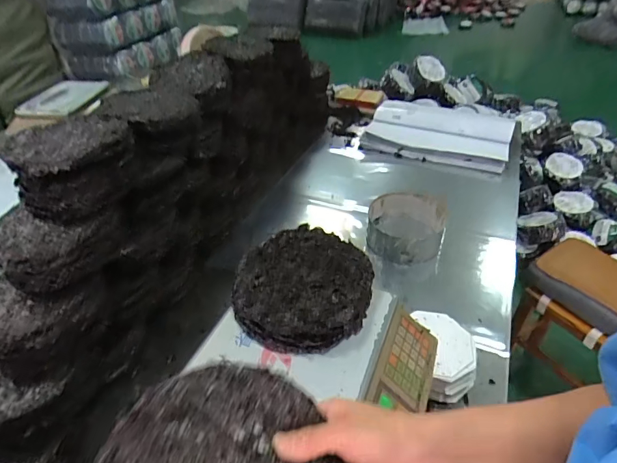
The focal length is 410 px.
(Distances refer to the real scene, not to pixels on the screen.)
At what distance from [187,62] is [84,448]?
0.878 metres

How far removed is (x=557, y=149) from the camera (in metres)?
2.136

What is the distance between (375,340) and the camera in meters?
0.573

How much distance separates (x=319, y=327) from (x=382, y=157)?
3.426 ft

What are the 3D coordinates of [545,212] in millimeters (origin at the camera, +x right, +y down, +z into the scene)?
(1077, -84, 1878)

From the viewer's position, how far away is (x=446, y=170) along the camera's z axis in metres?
1.427

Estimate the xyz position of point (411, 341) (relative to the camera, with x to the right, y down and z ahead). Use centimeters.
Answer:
(15.8, 16.9, 63.3)

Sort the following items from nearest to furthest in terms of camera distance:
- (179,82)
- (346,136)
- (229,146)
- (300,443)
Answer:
(300,443), (179,82), (229,146), (346,136)

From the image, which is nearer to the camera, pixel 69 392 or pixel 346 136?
pixel 69 392

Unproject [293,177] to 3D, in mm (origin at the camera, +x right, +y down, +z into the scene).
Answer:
(-50, -176, 1359)

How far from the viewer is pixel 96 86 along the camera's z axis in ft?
5.973

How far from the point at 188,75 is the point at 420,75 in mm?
1487

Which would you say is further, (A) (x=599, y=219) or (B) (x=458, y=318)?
(A) (x=599, y=219)

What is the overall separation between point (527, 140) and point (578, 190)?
348 millimetres

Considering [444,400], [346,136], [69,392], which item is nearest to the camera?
[69,392]

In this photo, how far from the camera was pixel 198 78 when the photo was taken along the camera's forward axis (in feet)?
3.332

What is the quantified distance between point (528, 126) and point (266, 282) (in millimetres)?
1878

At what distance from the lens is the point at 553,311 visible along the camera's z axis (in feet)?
4.007

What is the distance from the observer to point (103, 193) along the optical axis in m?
0.719

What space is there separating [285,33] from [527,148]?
4.464 feet

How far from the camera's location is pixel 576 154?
7.042ft

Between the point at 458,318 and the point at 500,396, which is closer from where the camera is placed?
the point at 500,396

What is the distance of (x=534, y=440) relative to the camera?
1.071ft
